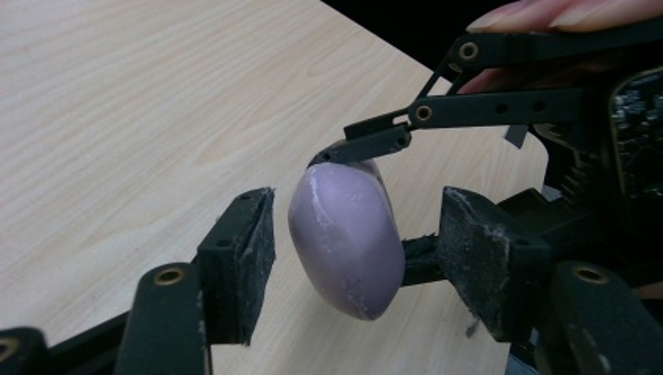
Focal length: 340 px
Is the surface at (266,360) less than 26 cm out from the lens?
yes
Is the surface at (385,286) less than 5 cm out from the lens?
no
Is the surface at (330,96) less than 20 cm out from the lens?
no
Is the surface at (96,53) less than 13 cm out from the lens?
no
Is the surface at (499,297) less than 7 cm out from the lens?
no
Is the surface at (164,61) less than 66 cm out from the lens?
yes
